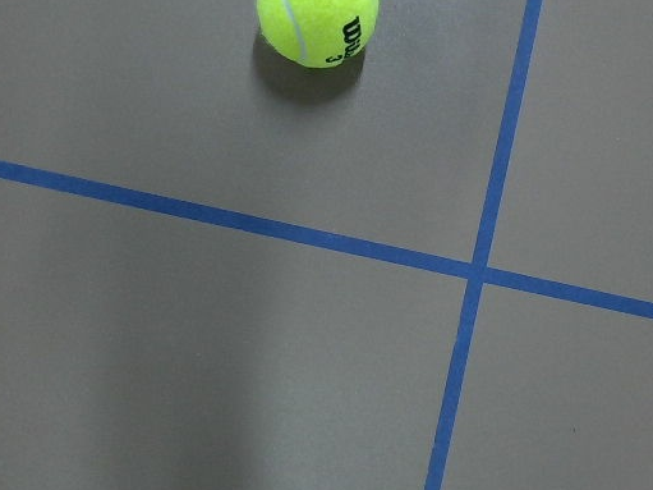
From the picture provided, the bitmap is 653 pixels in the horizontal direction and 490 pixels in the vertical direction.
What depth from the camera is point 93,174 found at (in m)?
0.360

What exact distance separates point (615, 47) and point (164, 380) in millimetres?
353

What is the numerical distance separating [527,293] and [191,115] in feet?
0.776

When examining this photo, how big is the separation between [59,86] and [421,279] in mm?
248

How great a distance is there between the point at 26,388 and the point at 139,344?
0.228 ft

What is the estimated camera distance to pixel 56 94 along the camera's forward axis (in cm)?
35.9

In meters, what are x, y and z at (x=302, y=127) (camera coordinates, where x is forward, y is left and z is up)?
(0.364, 0.015, 0.073)

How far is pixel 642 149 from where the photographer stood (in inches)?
14.61

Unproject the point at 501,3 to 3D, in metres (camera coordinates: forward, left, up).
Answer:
(0.368, -0.112, 0.155)

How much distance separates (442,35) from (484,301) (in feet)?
0.559

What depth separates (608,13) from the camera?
14.59 inches

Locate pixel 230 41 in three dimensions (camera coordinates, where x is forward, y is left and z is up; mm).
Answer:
(363, 59, 125)

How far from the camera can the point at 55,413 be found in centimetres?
35.8

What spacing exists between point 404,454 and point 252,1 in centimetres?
29.5

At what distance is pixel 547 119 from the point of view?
36.9 centimetres

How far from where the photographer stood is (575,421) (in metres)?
0.369

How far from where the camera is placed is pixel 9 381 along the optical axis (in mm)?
357

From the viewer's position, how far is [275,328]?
0.363 m
